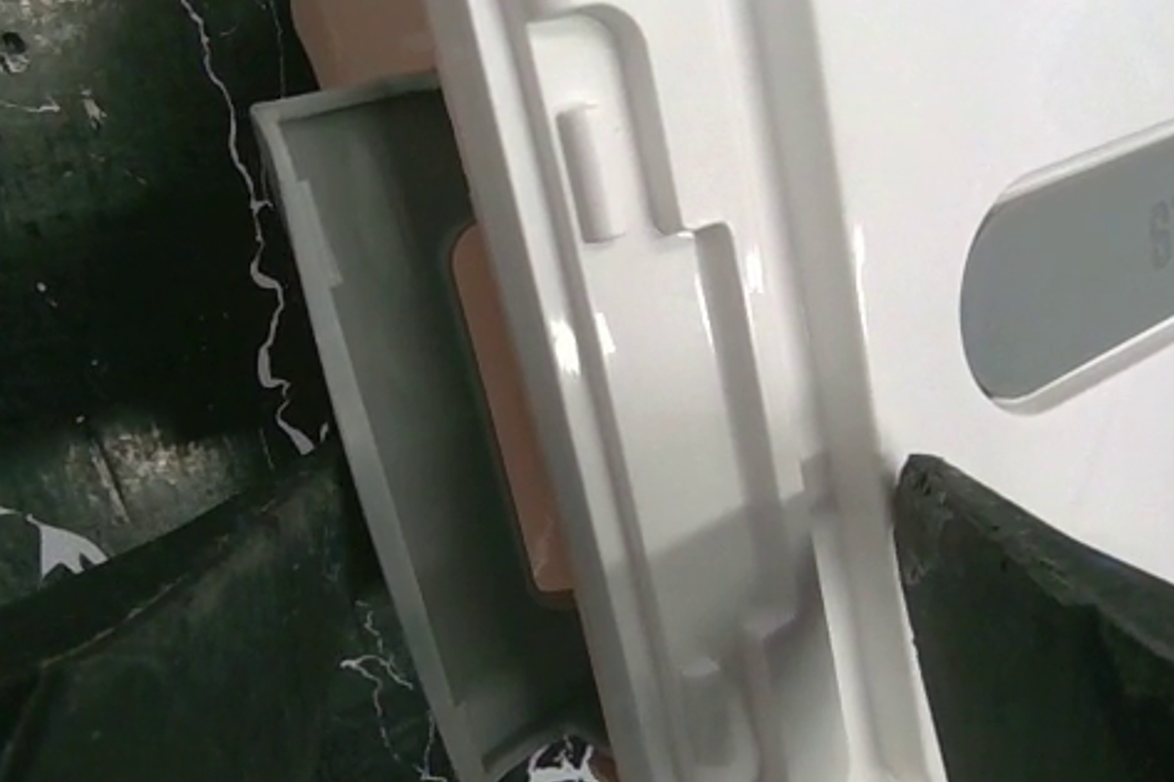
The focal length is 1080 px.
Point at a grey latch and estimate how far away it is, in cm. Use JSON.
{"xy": [380, 433], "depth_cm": 13.3}
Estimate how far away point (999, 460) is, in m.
0.161
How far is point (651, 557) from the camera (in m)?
0.127
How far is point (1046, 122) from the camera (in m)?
0.158
